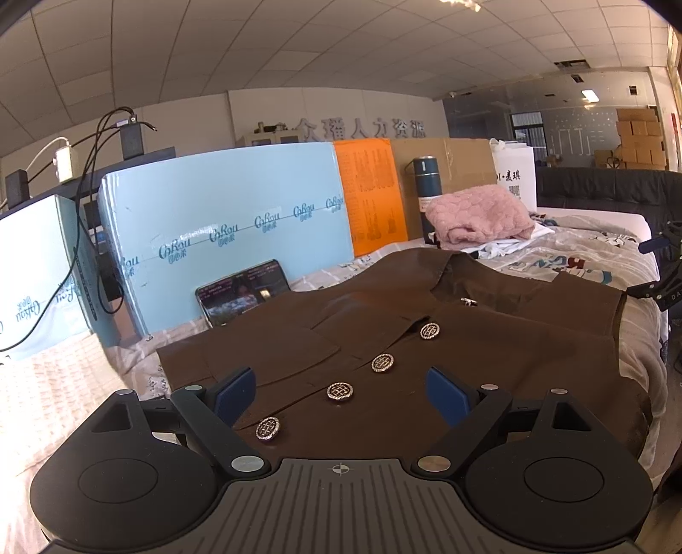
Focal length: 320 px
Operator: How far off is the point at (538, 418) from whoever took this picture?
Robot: Roughly 73 mm
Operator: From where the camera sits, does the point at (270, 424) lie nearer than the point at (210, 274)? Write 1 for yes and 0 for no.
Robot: 1
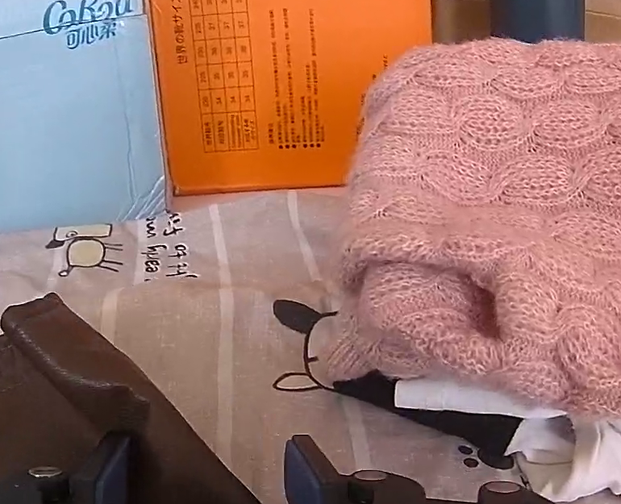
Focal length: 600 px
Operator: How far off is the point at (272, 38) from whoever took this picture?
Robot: Roughly 410 mm
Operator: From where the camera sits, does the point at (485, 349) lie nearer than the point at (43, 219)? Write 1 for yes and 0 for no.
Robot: 1
